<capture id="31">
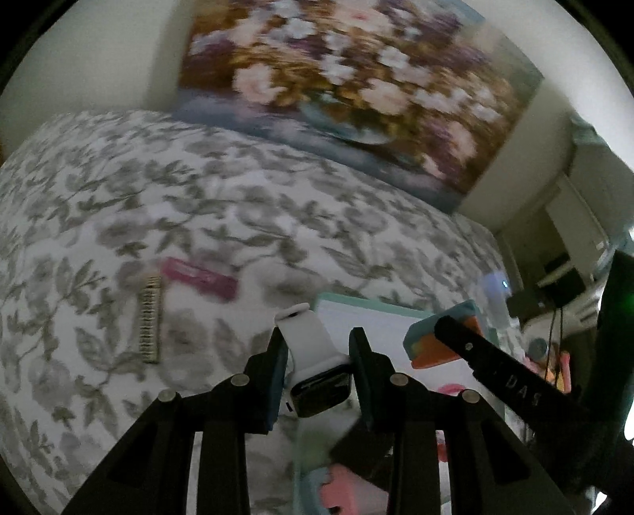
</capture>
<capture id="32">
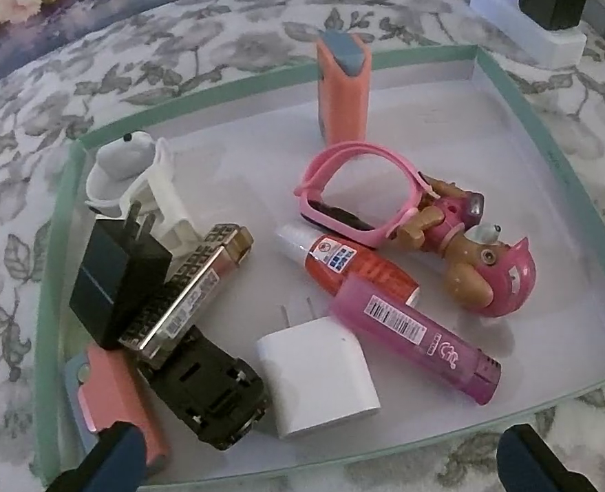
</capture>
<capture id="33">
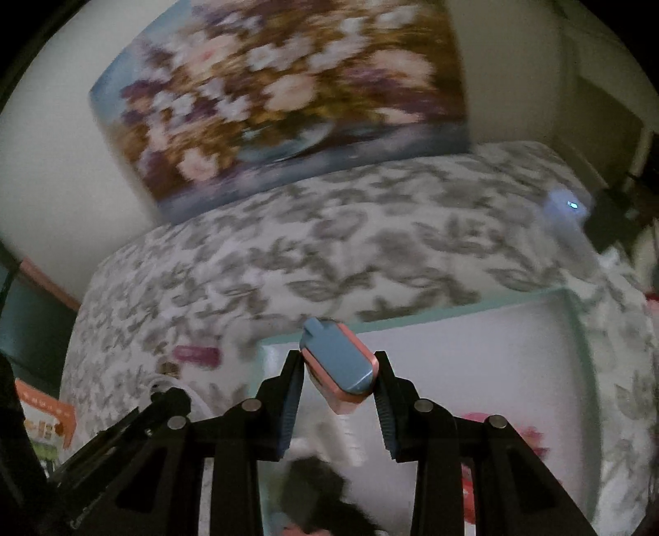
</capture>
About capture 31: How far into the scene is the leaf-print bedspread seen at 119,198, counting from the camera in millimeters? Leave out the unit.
226
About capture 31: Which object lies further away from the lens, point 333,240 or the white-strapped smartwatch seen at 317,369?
point 333,240
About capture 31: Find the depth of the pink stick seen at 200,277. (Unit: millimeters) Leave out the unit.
213
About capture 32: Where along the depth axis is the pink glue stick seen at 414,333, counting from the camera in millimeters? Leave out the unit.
164
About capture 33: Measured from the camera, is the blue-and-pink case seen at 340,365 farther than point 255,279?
No
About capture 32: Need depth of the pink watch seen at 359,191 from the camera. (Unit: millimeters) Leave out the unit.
236
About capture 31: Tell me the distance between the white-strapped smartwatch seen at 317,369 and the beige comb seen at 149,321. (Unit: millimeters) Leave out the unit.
158
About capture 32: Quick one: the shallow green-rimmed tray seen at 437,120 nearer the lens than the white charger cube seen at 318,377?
No
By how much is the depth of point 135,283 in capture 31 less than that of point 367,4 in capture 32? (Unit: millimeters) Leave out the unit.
165
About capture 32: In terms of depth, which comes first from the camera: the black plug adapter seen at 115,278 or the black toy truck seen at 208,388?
black toy truck
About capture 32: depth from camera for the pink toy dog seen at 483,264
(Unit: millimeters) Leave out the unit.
167
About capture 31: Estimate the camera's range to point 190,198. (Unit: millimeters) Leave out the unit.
262
